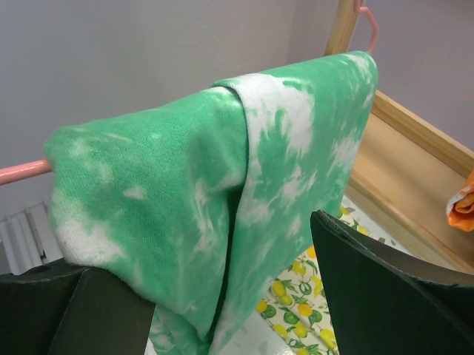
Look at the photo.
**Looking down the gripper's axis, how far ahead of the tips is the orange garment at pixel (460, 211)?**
12.4 centimetres

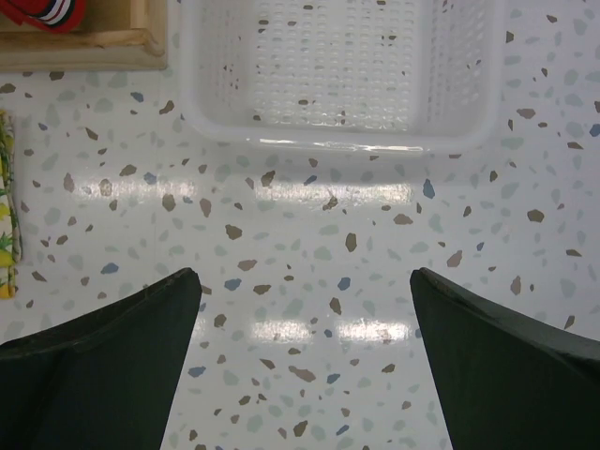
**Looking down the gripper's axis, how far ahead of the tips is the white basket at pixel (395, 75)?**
30.6 centimetres

